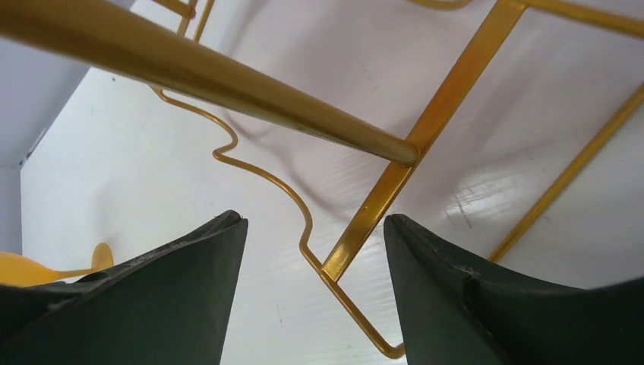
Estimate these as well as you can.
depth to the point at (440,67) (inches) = 7.5
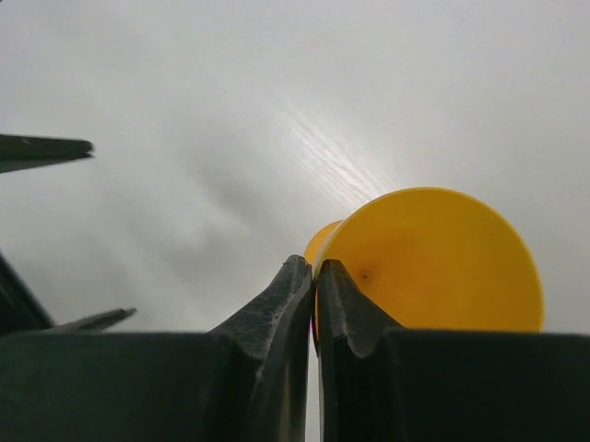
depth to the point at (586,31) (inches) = 13.1
